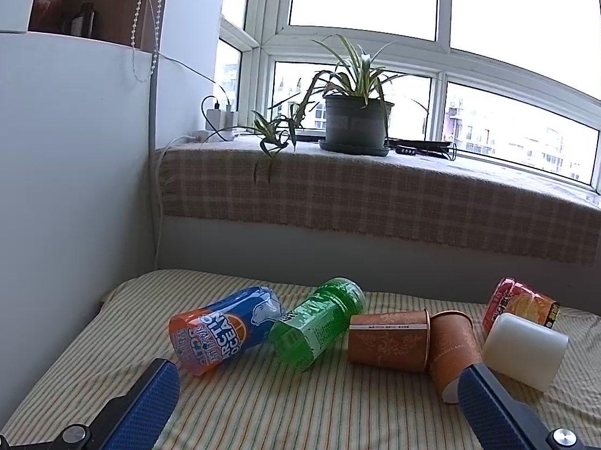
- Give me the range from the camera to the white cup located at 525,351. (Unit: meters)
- 0.314 meters
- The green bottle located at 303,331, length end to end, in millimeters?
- 126 millimeters
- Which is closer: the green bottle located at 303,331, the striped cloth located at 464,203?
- the green bottle
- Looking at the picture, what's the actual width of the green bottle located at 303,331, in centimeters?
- 5.3 centimeters
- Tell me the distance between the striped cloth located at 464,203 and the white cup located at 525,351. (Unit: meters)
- 0.320 meters
